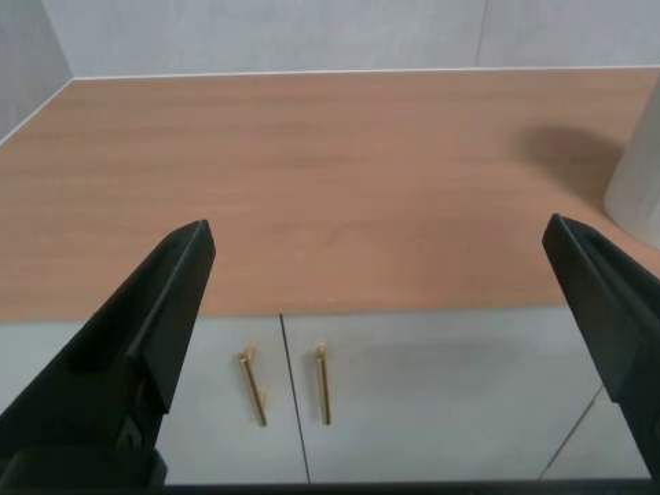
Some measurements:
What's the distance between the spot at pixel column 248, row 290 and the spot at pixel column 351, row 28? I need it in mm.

608 millimetres

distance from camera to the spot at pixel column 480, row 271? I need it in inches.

17.6 inches

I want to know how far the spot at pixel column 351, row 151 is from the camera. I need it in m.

0.637 metres

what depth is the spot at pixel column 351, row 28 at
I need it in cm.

82.8 centimetres

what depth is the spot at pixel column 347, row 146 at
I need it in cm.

65.2 centimetres

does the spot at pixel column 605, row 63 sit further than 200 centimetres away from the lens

no

